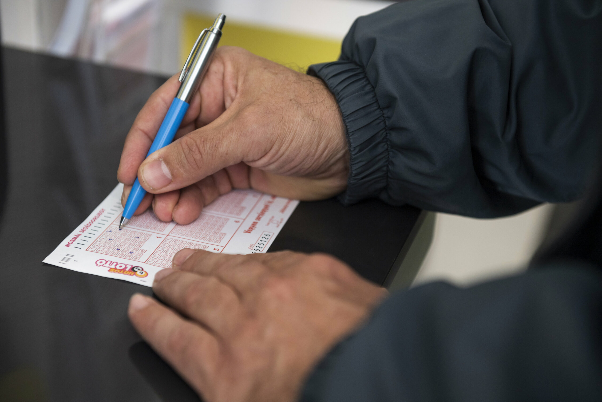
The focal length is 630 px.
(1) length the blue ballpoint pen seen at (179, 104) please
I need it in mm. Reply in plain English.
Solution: The real-world length of the blue ballpoint pen seen at (179, 104) comes to approximately 132 mm.
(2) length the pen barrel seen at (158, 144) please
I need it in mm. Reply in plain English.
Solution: The real-world length of the pen barrel seen at (158, 144) comes to approximately 71 mm.
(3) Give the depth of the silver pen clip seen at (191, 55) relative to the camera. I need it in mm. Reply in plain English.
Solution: The depth of the silver pen clip seen at (191, 55) is 360 mm.
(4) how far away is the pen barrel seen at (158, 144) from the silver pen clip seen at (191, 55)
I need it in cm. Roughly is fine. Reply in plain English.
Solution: The straight-line distance between the silver pen clip seen at (191, 55) and the pen barrel seen at (158, 144) is 6 cm.
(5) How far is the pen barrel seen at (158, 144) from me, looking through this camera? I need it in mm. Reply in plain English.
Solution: The depth of the pen barrel seen at (158, 144) is 344 mm.
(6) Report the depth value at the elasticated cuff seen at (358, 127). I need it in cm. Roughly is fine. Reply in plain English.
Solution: The camera sees the elasticated cuff seen at (358, 127) at a depth of 34 cm.
